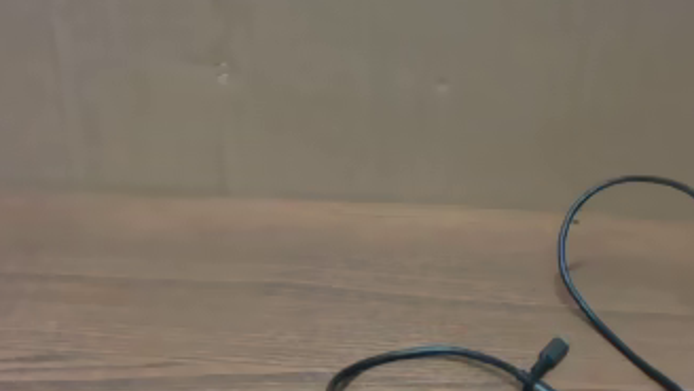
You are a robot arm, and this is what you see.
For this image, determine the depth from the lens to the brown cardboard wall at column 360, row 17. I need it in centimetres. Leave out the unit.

58.5

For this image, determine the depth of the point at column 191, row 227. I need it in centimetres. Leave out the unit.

59.2

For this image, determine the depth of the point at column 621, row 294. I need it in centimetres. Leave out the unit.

48.4

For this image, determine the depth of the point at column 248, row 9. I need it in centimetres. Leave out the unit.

59.4

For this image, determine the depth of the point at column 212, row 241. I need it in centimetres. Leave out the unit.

56.7

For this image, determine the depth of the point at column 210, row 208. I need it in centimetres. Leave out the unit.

62.5

